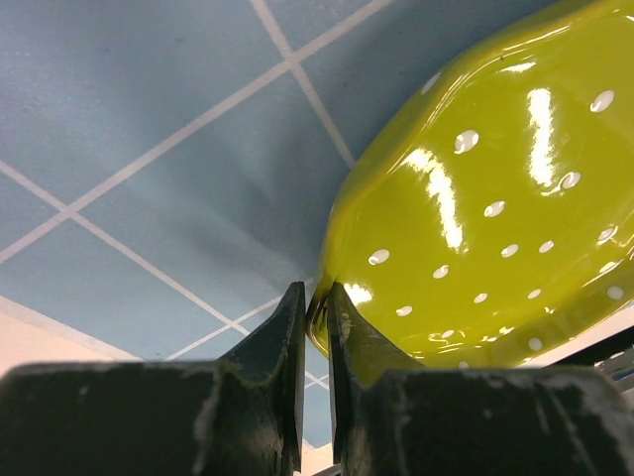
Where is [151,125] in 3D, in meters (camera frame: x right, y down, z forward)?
(-0.047, -0.031, 0.106)

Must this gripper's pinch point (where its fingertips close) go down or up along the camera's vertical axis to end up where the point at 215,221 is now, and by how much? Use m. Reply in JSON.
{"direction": "up", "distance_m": 0.025}

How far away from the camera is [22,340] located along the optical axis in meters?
0.150

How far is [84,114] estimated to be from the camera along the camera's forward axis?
0.100 m

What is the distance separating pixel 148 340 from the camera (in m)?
0.169

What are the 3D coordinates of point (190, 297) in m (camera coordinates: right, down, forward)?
(-0.054, 0.025, 0.158)

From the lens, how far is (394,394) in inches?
1.36

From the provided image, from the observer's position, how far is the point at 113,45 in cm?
9.1

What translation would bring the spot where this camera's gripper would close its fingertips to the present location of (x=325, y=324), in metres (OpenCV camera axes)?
(0.003, 0.015, 0.002)

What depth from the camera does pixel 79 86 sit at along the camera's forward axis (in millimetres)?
95

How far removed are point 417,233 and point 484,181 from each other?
3.0 cm

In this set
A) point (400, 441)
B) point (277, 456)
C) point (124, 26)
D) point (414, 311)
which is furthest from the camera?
point (414, 311)

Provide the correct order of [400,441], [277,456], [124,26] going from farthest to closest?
[124,26] → [277,456] → [400,441]

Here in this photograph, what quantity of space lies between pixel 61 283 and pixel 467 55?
151 mm

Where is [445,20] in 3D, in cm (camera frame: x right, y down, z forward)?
(3.4, -6.0, 10.6)

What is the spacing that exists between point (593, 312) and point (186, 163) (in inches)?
8.49

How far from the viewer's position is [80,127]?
10.2cm

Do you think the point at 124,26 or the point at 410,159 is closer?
the point at 124,26

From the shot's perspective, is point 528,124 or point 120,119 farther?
point 528,124

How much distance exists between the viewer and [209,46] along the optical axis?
0.315 ft

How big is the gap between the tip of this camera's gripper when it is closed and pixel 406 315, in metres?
0.057

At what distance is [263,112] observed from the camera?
111 mm

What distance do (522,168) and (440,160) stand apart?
35 mm

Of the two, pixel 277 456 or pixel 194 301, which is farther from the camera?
pixel 194 301

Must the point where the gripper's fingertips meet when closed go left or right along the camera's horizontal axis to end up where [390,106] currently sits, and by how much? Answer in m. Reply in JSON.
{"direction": "right", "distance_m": 0.023}

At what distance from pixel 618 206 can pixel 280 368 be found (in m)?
0.171

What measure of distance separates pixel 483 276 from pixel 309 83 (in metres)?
0.120
